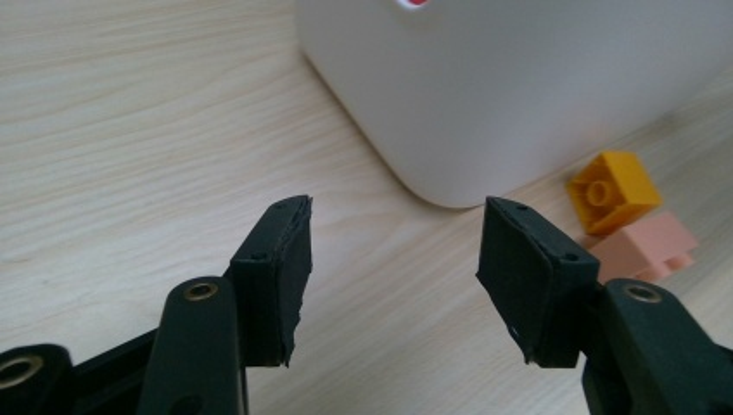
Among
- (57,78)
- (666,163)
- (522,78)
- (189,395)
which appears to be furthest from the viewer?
(666,163)

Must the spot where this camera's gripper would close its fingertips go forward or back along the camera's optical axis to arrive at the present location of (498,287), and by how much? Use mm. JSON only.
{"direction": "back", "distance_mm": 20}

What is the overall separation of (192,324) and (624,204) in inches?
7.47

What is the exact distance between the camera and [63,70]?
202 mm

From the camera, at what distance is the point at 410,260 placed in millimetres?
175

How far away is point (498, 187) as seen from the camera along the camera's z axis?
178 millimetres

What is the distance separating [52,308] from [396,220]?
5.68 inches

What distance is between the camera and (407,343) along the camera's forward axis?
0.155 m

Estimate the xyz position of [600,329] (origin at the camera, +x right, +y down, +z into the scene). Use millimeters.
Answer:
(43, 22, 69)

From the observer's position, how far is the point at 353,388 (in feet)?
0.467

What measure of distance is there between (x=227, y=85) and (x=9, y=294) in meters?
0.138

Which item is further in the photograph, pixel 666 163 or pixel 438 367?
pixel 666 163

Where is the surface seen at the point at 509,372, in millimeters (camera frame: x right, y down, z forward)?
(59, 68, 155)

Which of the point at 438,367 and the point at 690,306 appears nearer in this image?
the point at 438,367

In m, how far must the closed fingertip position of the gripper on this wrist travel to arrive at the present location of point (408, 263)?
0.064

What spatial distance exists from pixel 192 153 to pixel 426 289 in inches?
5.18

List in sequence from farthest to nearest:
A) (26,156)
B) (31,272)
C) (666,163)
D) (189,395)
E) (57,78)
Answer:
(666,163) > (57,78) > (26,156) > (31,272) > (189,395)

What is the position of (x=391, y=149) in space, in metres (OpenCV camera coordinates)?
(0.012, -0.028, 0.181)

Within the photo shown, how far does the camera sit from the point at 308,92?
222mm

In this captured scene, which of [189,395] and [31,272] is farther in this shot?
[31,272]

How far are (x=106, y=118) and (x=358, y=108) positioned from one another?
129 millimetres

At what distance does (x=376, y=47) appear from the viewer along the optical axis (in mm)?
153

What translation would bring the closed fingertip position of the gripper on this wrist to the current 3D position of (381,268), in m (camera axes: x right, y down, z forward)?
(-0.003, 0.020, 0.057)

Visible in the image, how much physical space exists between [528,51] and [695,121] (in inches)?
9.69

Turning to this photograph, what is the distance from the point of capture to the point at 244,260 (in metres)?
0.073

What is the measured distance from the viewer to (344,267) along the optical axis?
16.8 centimetres

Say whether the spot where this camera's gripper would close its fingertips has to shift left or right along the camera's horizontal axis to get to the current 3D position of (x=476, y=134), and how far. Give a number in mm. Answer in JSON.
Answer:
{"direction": "right", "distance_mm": 32}
